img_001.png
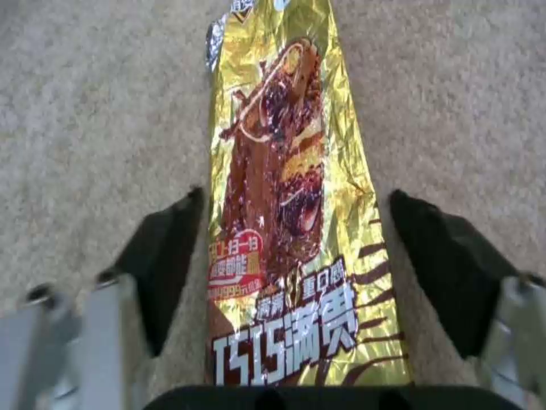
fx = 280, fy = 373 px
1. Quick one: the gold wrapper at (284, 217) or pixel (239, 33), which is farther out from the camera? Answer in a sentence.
Between pixel (239, 33) and the gold wrapper at (284, 217), the object deeper in the scene is pixel (239, 33).
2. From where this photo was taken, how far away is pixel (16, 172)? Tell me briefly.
Measured from the camera, pixel (16, 172) is 14.5 cm away.
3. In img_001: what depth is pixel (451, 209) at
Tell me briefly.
Along the camera's viewing axis, pixel (451, 209) is 11.1 cm out.
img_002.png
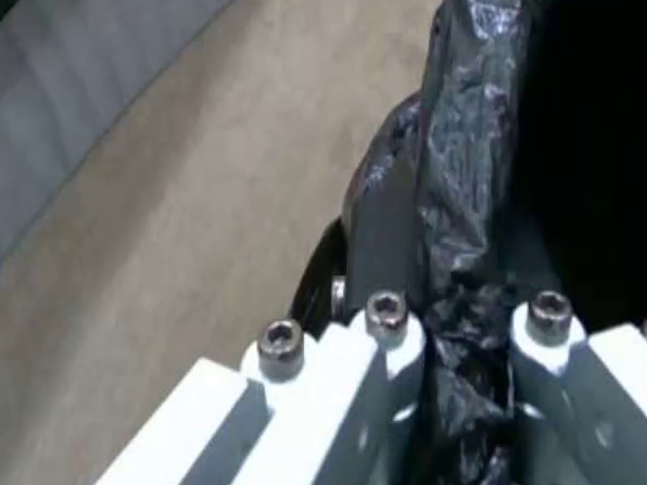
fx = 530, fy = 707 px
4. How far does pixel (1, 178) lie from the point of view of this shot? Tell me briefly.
The distance between the lens and pixel (1, 178) is 50.0 cm.
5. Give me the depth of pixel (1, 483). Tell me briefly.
The camera sees pixel (1, 483) at a depth of 45.1 cm.
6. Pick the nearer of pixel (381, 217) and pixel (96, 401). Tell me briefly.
Depth-wise, of pixel (381, 217) and pixel (96, 401), the nearer is pixel (381, 217).
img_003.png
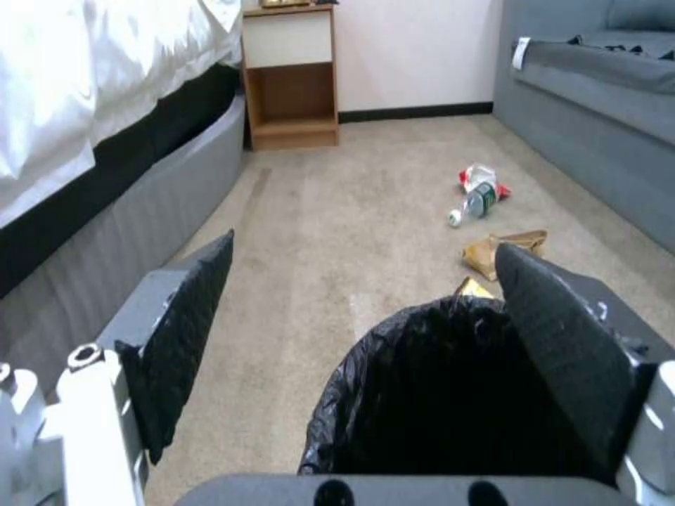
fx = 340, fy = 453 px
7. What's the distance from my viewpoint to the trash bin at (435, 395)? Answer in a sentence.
Looking through the camera, the trash bin at (435, 395) is about 27.2 cm away.
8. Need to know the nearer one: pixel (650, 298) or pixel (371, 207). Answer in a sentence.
When pixel (650, 298) and pixel (371, 207) are compared by distance to the camera, the closer is pixel (650, 298).
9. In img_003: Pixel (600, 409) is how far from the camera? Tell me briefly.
The distance between the lens and pixel (600, 409) is 8.0 cm.
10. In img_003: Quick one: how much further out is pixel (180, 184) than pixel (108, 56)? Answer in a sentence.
Taking pixel (108, 56) as the reference, pixel (180, 184) is farther away by 32.1 cm.
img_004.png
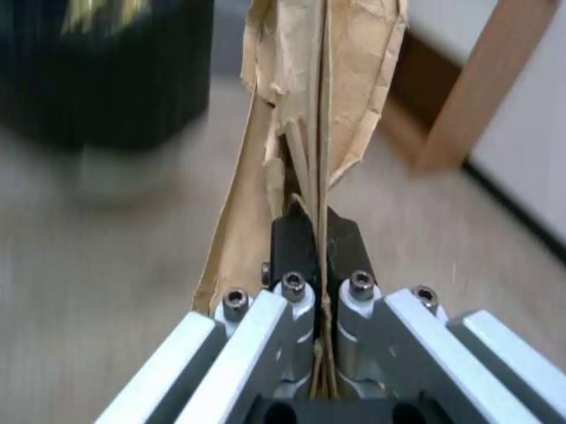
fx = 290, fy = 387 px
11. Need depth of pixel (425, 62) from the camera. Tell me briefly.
Pixel (425, 62) lies at roughly 80.6 cm from the camera.
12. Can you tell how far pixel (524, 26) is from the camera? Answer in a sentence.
The estimated depth of pixel (524, 26) from the camera is 75.6 cm.
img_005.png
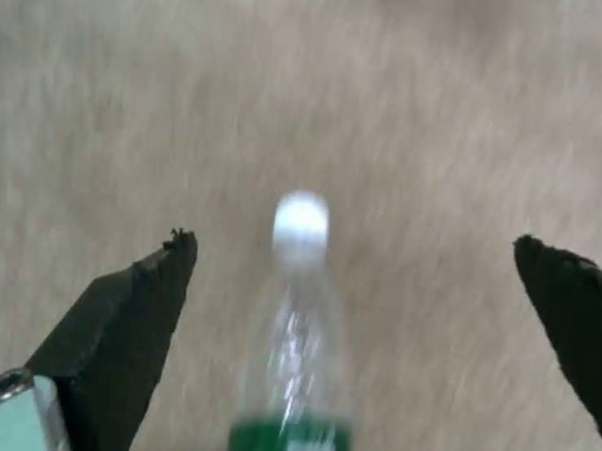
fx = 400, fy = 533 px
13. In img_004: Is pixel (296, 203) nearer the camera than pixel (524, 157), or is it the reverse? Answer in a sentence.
Of the two, pixel (296, 203) and pixel (524, 157), the one nearest the camera is pixel (296, 203).
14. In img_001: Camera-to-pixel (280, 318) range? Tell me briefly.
Measured from the camera, pixel (280, 318) is 9.6 cm away.
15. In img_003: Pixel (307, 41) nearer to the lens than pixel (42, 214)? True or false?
false
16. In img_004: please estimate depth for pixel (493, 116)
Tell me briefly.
The camera sees pixel (493, 116) at a depth of 91.7 cm.
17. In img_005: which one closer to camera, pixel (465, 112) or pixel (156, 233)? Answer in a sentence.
Between pixel (465, 112) and pixel (156, 233), the lens is nearest to pixel (156, 233).
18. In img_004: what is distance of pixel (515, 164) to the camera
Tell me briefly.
Pixel (515, 164) appears at a camera distance of 92.3 cm.
